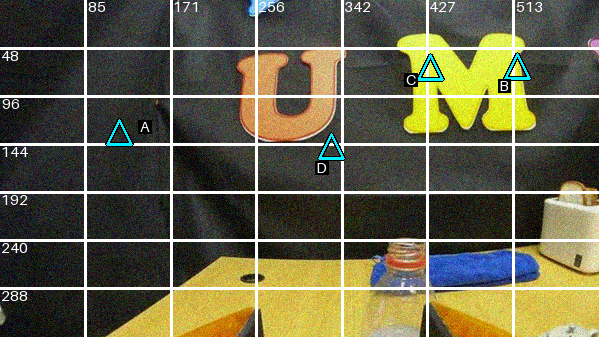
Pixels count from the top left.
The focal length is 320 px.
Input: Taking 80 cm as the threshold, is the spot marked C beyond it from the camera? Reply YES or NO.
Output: NO
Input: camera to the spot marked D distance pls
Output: Approximately 72.9 cm.
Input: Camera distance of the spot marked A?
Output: Depth: 73.3 cm.
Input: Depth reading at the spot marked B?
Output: It's about 60.2 cm away.
